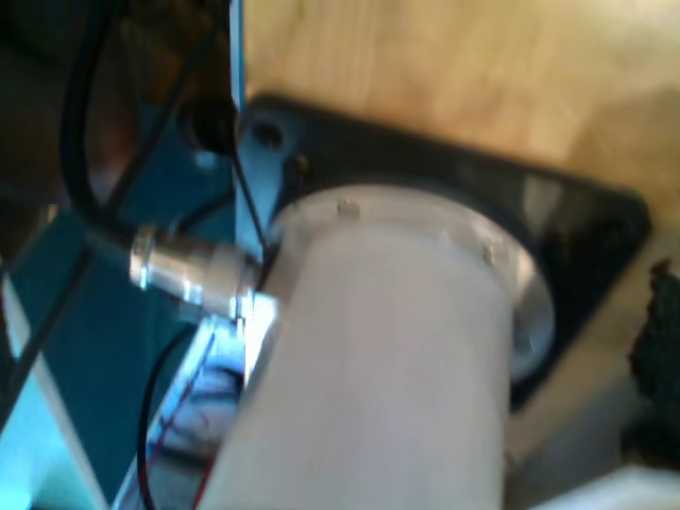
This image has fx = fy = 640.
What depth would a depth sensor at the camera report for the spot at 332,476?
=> Approx. 166mm.
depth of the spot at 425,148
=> Approx. 219mm.
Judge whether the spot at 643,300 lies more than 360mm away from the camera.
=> Nope.
